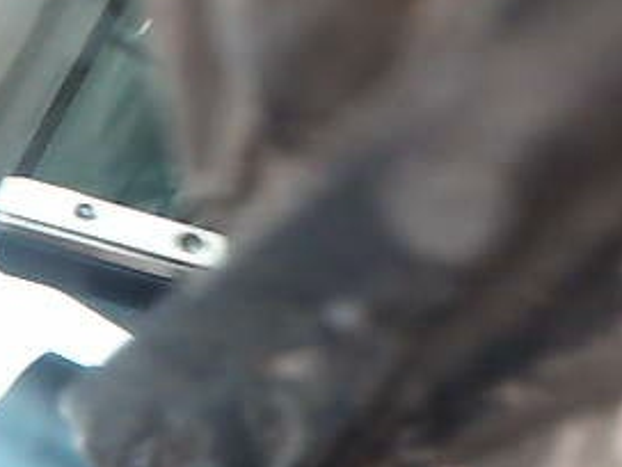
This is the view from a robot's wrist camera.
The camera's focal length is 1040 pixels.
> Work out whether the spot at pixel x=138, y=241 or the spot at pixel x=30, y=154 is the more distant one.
the spot at pixel x=30, y=154
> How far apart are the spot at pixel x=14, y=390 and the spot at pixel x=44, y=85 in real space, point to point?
294.6cm
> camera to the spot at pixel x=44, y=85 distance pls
307.6cm
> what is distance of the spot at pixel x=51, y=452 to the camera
25.0cm
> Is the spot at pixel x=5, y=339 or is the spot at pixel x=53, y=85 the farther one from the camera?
the spot at pixel x=53, y=85
